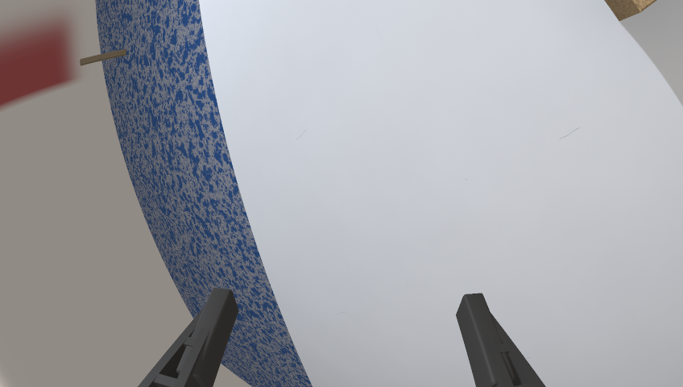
> Please find the distance between point (444, 343) and the gripper's fingertips.
roughly 18.0 cm
> Please find the distance between point (304, 192) and the gripper's fingertips.
roughly 15.7 cm
> Please find the distance between point (312, 103) and the gripper's fingertips.
roughly 14.9 cm
